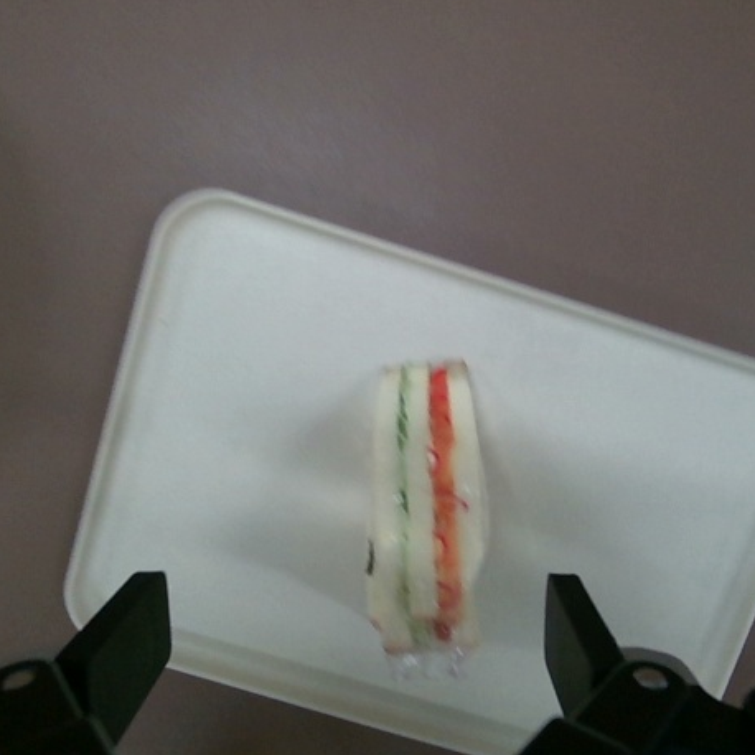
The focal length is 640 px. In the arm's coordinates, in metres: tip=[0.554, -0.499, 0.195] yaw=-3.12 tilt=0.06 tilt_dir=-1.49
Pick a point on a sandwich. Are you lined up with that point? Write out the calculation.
Sandwich: at (427, 501)
Where the gripper would land: (385, 449)
Offset right in the picture ≈ 0.020 m
Offset up in the picture ≈ -0.019 m
Picture right, in the arm's axes = (cos(yaw), sin(yaw)) = (cos(-3.12), sin(-3.12)) = (-1.000, -0.022)
Picture up, in the arm's axes = (-sin(yaw), cos(yaw)) = (0.022, -1.000)
Move = offset right * picture right + offset up * picture up = 0.020 * (-1.000, -0.022) + (-0.019) * (0.022, -1.000) = (-0.020, 0.019) m
Goal = tip + move = (0.554, -0.499) + (-0.020, 0.019) = (0.534, -0.480) m
Distance to move = sqrt((-0.020)^2 + 0.019^2) = 0.028 m
Lined up (within 0.02 m)? 0.028 >= 0.02, so no
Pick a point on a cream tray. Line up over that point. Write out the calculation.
Cream tray: at (620, 436)
Where the gripper would land: (385, 449)
Offset right in the picture ≈ 0.130 m
Offset up in the picture ≈ -0.003 m
Picture right, in the arm's axes = (cos(yaw), sin(yaw)) = (cos(-3.12), sin(-3.12)) = (-1.000, -0.022)
Picture up, in the arm's axes = (-sin(yaw), cos(yaw)) = (0.022, -1.000)
Move = offset right * picture right + offset up * picture up = 0.130 * (-1.000, -0.022) + (-0.003) * (0.022, -1.000) = (-0.130, 0.000) m
Goal = tip + move = (0.554, -0.499) + (-0.130, 0.000) = (0.424, -0.499) m
Distance to move = sqrt((-0.130)^2 + 0.000^2) = 0.130 m
Lined up to begin with (within 0.02 m)? 0.130 >= 0.02, so no
